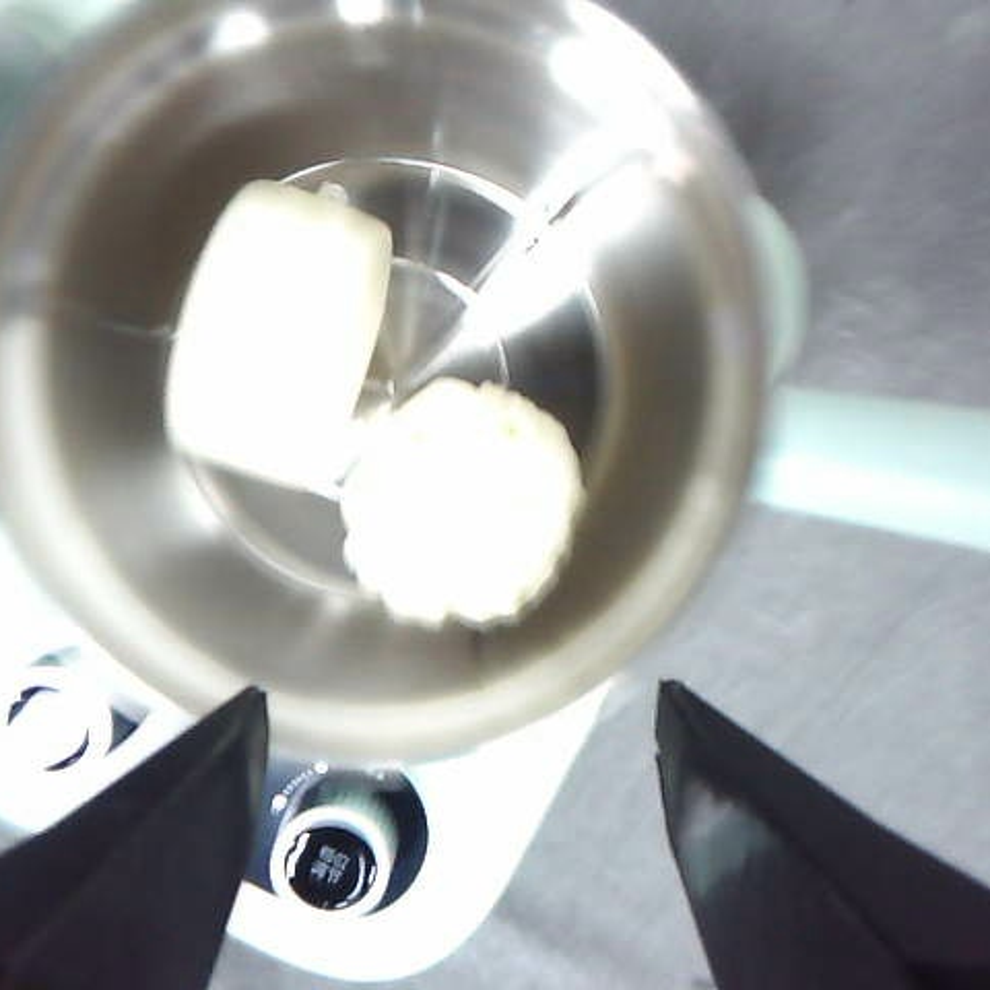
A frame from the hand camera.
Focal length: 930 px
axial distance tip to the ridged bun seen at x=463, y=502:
77 millimetres.
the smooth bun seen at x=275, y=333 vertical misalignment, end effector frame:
Up 35 millimetres.
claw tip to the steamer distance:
69 millimetres.
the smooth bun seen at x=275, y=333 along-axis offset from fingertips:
81 millimetres.
